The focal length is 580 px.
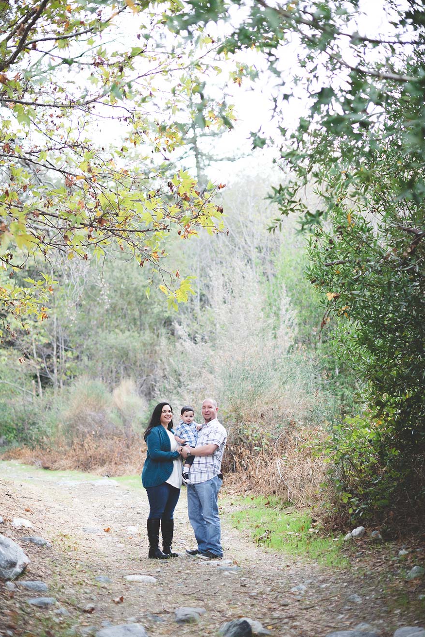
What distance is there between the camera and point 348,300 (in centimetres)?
553

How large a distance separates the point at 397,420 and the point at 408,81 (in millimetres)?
3484

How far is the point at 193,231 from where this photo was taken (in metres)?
5.81

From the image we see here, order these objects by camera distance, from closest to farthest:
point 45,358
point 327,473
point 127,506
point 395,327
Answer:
point 395,327 → point 327,473 → point 127,506 → point 45,358

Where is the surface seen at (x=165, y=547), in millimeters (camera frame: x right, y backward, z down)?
(-526, -6549, 2582)

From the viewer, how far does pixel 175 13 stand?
4929 mm

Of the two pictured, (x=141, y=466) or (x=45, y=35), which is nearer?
(x=45, y=35)

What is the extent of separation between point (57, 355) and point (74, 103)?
674 inches

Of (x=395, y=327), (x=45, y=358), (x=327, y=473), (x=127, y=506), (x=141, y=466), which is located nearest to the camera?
(x=395, y=327)

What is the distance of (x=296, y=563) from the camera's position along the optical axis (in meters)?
6.12

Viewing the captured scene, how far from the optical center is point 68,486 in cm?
1191

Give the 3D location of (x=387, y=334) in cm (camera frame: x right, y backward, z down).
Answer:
(165, -544, 15)

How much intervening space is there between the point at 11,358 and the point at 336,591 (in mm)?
16041

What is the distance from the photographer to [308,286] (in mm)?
17095

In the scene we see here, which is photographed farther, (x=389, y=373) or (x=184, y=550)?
(x=184, y=550)

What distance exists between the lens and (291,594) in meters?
5.09

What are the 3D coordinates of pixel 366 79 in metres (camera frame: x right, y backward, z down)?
(1.02, -3.83, -1.59)

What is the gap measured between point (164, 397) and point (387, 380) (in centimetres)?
1117

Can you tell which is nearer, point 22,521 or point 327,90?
point 327,90

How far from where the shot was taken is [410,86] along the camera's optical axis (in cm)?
326

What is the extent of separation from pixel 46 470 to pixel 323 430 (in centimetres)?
793

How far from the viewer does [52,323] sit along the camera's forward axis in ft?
67.0

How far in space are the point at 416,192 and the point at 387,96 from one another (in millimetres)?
655
